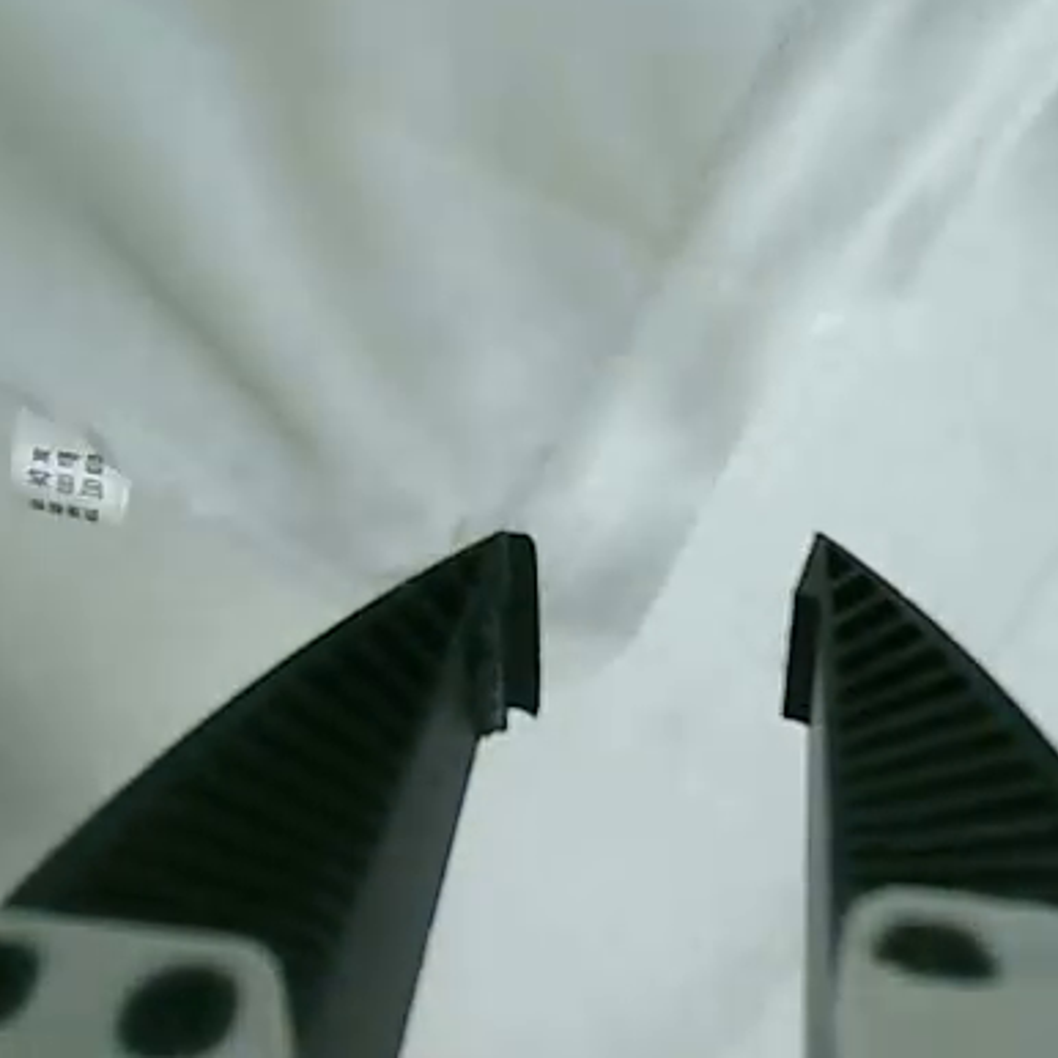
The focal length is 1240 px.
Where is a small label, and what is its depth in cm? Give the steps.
Pixel: (64, 481)
Opposite edges: (11, 448), (127, 509)
Size in pixels = √((127 - 11)² + (509 - 448)²) = 131 px
Real size ≈ 1.8 cm
Depth = focal length × real size / size in pixels = 1240 × 1.8 / 131 = 17.0 cm
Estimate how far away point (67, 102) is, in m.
0.163
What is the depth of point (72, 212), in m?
0.168
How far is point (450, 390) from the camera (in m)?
0.177
